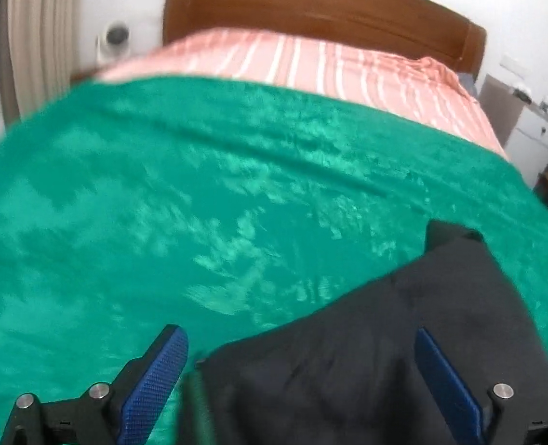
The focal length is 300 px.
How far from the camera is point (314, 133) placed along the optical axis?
59.9 centimetres

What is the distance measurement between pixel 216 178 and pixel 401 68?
1442mm

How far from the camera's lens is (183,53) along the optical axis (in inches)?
51.00

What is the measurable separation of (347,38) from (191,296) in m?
1.666

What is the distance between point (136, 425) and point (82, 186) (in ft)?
1.237

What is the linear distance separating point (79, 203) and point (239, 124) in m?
0.350

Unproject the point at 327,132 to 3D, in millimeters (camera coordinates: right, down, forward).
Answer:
(113, -198, 619)

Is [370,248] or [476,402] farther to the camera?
[370,248]

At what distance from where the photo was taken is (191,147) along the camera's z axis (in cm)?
46.4

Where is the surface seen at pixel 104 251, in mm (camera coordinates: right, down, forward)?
(-176, 26, 269)

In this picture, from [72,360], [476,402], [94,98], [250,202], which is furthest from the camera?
[94,98]

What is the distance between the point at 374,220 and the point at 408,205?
9.8 cm

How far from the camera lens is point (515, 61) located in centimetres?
132.3

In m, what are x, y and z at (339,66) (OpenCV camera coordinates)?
(0.292, -0.744, 1.238)

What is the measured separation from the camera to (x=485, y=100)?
58.83 inches

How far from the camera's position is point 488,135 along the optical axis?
109.6 centimetres

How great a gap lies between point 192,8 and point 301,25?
684 mm

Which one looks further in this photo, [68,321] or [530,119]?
[530,119]

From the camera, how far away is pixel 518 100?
3.860 feet

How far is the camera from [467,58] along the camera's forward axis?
4.426 ft

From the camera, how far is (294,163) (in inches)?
18.79

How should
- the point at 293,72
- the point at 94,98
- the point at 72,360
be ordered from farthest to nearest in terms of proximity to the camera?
the point at 293,72 → the point at 94,98 → the point at 72,360
